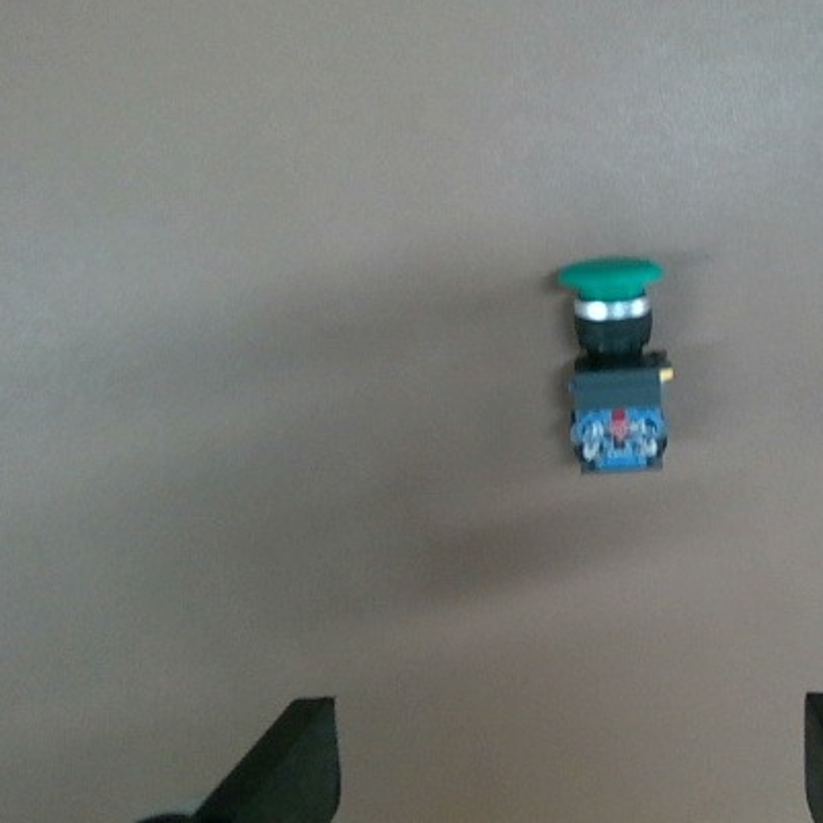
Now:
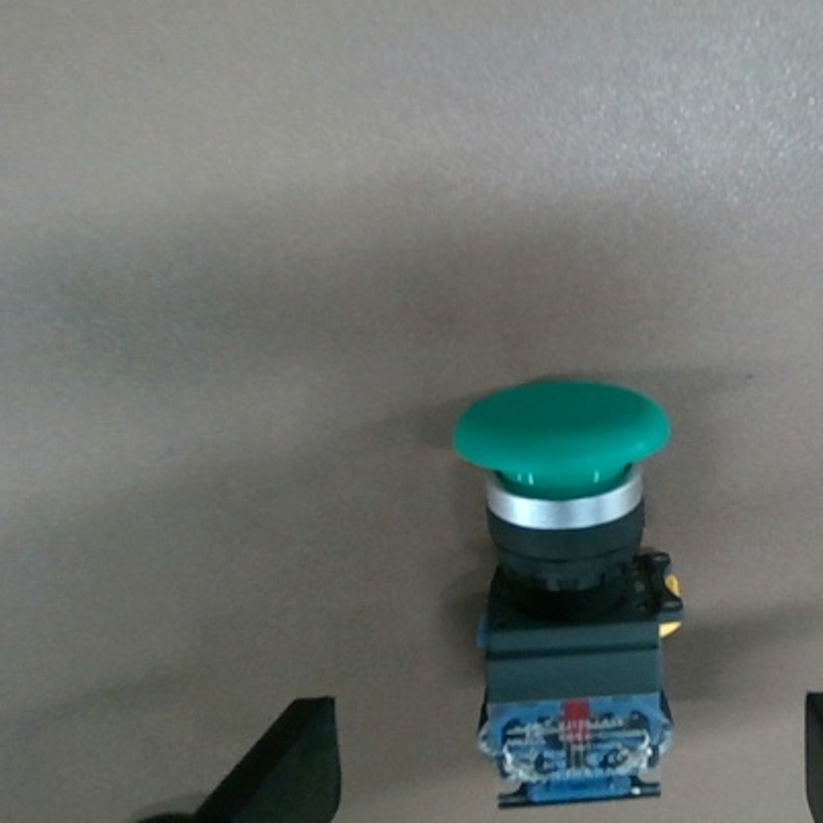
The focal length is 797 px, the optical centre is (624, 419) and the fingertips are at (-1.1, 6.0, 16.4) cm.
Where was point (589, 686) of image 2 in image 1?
[625, 402]
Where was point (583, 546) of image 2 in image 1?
[620, 328]
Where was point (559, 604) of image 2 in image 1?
[608, 359]
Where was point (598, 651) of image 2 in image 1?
[629, 384]
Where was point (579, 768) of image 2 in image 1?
[621, 450]
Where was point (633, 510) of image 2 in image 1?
[646, 313]
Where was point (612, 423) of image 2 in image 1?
[634, 267]
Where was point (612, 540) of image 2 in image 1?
[635, 326]
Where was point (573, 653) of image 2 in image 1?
[617, 385]
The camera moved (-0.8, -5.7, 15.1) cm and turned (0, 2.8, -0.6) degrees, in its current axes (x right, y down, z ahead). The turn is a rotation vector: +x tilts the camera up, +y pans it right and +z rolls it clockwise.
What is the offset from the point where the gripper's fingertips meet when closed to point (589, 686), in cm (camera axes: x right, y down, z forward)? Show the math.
Same point in image 1: (625, 402)
Lens distortion: small
With the camera's turn undone = (625, 402) rotated by (0, -2.8, 0.6) degrees = (586, 402)
Disparity in y = 402 - 686 = -284 px
Pixels from centre = 402 - 419 = -17 px
Depth = (focal length × move down - pixels from centre × move ahead) / disparity = (797 × (-5.7) - (-17) × 15.1) / (-284) = (-4542.9 - (-256.7)) / (-284) = -4286.2 / (-284) = 15.1 cm
Right of the camera = (x - centre x) × depth / focal length = (589 - 624) × 15.1 / 797 = -0.7 cm
Down from the camera = (y - centre y) × depth / focal length = (686 - 419) × 15.1 / 797 = 5.1 cm
From the fingertips = (right, down, depth) - fingertips = (-0.7, 5.1, 15.1) - (-1.1, 6.0, 16.4) = (0.4, -0.9, -1.3) cm
Between the fingers? maybe
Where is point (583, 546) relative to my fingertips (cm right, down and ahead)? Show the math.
Same point in image 1: (620, 328)
Lens distortion: small
With the camera's turn undone = (620, 328) rotated by (0, -2.8, 0.6) degrees = (582, 328)
Disparity in y = 328 - 546 = -218 px
Pixels from centre = 328 - 419 = -91 px
Depth = (focal length × move down - pixels from centre × move ahead) / disparity = (797 × (-5.7) - (-91) × 15.1) / (-218) = (-4542.9 - (-1374.1)) / (-218) = -3168.8 / (-218) = 14.5 cm
Right of the camera = (x - centre x) × depth / focal length = (583 - 624) × 14.5 / 797 = -0.7 cm
Down from the camera = (y - centre y) × depth / focal length = (546 - 419) × 14.5 / 797 = 2.3 cm
From the fingertips = (right, down, depth) - fingertips = (-0.7, 2.3, 14.5) - (-1.1, 6.0, 16.4) = (0.4, -3.7, -1.9) cm
Between the fingers? no
